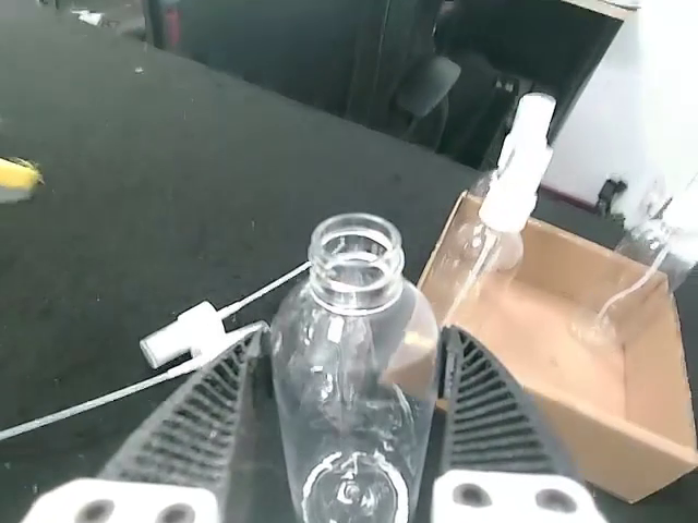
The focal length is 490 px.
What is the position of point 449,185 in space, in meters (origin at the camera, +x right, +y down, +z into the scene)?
(0.102, -0.068, 0.471)

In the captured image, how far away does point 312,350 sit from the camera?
0.371 ft

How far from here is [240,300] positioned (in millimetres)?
331

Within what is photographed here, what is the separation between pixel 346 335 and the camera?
0.111 metres

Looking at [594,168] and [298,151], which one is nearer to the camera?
[298,151]

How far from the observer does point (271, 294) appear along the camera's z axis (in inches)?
13.35

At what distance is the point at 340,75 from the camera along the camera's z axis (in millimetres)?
866

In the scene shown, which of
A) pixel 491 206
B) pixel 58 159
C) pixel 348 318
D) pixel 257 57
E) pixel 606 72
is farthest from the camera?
pixel 606 72

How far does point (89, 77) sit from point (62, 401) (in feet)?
1.181

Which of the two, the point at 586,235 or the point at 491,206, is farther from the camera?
the point at 586,235

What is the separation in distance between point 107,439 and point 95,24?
1.694 feet

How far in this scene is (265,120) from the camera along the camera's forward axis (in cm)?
49.5

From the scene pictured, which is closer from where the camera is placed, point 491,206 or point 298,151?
point 491,206

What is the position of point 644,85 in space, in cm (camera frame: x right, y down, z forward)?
(85.6, -48.8, 141.0)

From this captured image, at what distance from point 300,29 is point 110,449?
2.472 feet

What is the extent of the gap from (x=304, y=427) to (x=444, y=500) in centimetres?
5.1

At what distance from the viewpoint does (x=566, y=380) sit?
0.337m

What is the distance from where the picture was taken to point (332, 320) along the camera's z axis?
11.1cm

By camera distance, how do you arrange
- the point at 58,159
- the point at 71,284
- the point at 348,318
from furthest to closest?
the point at 58,159 > the point at 71,284 > the point at 348,318

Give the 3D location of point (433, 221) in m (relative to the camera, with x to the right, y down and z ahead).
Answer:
(0.078, -0.030, 0.429)

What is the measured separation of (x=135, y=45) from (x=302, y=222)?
334 mm

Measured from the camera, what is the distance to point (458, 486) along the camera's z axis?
0.256ft

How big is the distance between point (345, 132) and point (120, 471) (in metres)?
0.453
